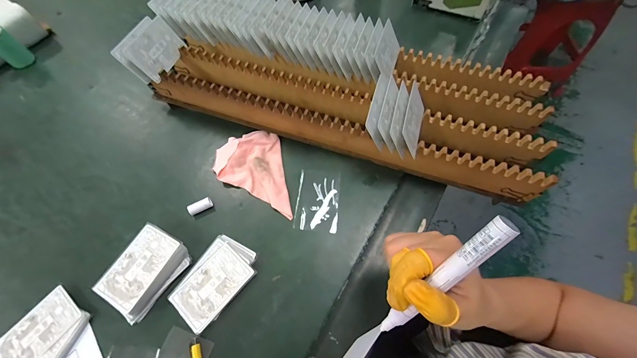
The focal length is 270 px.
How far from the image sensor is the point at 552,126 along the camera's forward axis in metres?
1.175

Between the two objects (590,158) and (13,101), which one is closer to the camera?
(13,101)

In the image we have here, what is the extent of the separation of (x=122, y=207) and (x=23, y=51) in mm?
427

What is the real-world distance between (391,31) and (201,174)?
1.126 feet

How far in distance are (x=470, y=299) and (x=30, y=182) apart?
1.923ft

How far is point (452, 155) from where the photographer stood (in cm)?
33.4

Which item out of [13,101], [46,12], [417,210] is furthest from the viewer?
[46,12]

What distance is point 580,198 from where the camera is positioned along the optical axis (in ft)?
3.602

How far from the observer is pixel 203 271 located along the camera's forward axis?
12.80 inches

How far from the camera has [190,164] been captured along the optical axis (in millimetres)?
403

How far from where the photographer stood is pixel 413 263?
19.5cm

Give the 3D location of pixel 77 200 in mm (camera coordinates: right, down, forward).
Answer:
(-343, 30, 386)

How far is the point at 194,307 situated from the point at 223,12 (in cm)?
40.1

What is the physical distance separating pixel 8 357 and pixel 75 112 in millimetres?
349

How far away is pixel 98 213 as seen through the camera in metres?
0.373

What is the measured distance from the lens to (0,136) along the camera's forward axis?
44.4 centimetres

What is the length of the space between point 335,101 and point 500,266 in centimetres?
99.9

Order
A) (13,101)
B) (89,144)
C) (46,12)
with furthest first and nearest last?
(46,12), (13,101), (89,144)

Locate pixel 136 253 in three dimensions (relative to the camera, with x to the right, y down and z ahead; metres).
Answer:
(-0.215, 0.088, 0.320)

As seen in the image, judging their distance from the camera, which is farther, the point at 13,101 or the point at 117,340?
the point at 13,101

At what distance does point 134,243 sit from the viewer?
325mm

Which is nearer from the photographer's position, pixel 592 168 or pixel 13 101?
pixel 13 101

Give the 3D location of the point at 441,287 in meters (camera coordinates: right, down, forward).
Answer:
(0.085, 0.075, 0.187)
